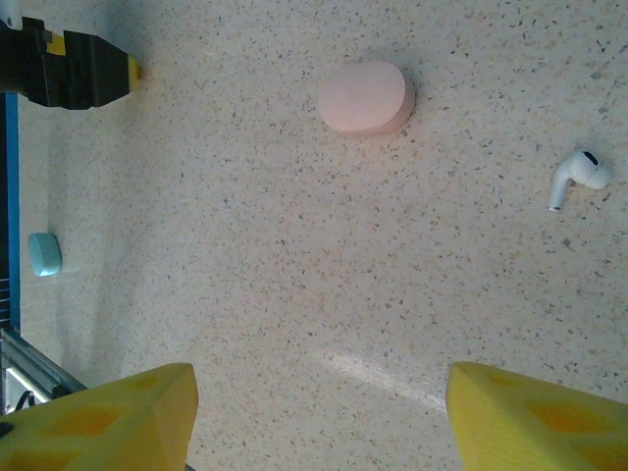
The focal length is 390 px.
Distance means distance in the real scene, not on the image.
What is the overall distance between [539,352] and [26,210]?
681 millimetres

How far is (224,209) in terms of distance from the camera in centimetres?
34.0

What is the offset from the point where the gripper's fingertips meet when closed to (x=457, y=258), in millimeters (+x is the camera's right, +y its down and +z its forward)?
(84, -23, 138)

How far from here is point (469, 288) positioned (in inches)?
9.01

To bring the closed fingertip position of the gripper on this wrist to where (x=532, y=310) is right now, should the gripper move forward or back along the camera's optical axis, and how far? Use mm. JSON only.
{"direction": "forward", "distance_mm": 118}

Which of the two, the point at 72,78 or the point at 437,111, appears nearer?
the point at 437,111

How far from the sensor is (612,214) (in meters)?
0.188

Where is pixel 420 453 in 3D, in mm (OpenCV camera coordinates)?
(70, 142, 253)

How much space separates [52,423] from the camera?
0.214ft

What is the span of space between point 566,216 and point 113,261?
0.447m

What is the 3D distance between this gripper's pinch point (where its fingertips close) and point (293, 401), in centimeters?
23.9

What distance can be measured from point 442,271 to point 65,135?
503 millimetres

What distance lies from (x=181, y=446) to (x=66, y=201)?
1.730 feet

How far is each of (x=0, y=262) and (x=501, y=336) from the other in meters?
0.782

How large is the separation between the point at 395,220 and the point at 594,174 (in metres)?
0.108

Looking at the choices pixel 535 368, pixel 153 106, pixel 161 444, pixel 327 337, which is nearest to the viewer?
pixel 161 444

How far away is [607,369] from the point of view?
194 mm

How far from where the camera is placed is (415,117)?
24.0 centimetres

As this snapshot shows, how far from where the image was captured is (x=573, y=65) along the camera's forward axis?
0.193 meters

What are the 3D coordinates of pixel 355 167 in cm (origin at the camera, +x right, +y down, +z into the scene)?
(2.8, -5.0, 26.5)

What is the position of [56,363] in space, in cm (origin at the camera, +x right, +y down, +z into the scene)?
(-38.2, 18.3, 56.1)

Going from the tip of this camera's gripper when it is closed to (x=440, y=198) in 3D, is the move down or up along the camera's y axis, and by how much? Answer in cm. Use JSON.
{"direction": "up", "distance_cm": 6.0}

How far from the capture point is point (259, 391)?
331 millimetres

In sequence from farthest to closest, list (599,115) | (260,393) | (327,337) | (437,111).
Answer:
(260,393) → (327,337) → (437,111) → (599,115)

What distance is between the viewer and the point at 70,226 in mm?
504

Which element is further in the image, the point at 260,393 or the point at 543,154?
the point at 260,393

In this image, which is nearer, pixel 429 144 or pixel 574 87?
pixel 574 87
